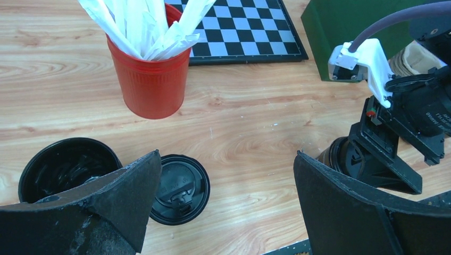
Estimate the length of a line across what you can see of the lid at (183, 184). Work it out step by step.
True size ≈ 8.9 cm
Edges: (175, 225), (189, 157)
Size in the image = √((189 - 175)² + (225 - 157)²) = 69 px
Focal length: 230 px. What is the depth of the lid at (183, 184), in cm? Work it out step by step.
Distance from the camera = focal length · true size / size in the image = 230 · 8.9 / 69 = 29.7 cm
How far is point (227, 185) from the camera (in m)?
0.384
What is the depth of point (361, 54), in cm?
22.7
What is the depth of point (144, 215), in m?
0.119
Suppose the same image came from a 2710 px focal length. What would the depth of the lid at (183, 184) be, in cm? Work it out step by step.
Distance from the camera = focal length · true size / size in the image = 2710 · 8.9 / 69 = 349.6 cm
